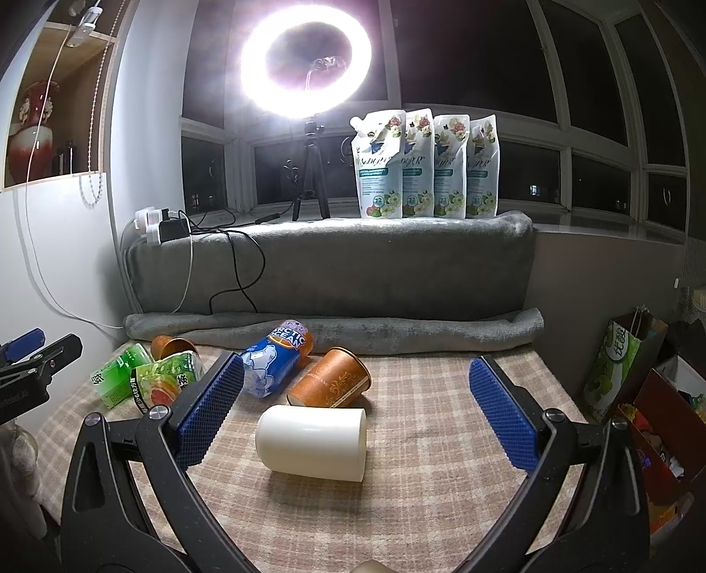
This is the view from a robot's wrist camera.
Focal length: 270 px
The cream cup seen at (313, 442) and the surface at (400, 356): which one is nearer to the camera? The cream cup seen at (313, 442)
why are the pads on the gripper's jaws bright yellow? they're blue, not yellow
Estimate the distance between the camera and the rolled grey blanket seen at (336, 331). ~0.424 meters
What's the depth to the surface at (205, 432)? ~0.070 meters
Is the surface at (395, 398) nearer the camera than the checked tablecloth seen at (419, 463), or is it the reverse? The checked tablecloth seen at (419, 463)
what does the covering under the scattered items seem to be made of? it seems to be made of woven fabric.
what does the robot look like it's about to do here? it looks like it's about to pick up some of the items lying on the cloth.
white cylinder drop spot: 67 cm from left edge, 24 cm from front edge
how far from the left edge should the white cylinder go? it should go 67 cm from the left edge.
